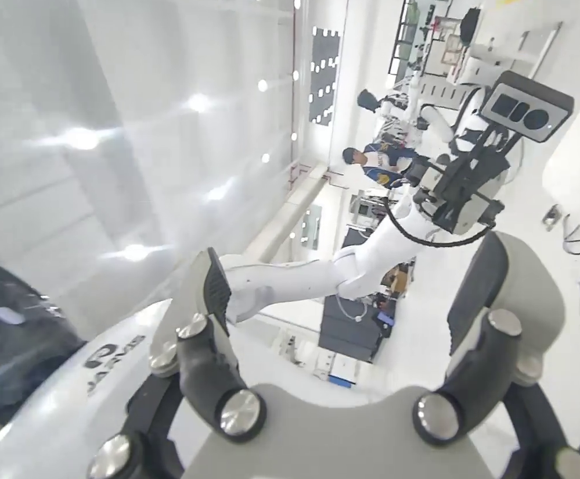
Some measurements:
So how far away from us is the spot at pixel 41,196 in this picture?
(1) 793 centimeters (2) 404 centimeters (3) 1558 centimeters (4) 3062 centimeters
(2) 404 centimeters
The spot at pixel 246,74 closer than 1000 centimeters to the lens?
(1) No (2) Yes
(2) Yes
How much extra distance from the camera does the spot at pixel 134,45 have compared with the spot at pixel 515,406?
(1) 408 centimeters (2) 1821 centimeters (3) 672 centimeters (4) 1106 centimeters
(1) 408 centimeters
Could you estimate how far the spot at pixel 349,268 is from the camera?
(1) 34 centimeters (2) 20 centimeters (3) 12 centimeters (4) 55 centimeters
(4) 55 centimeters
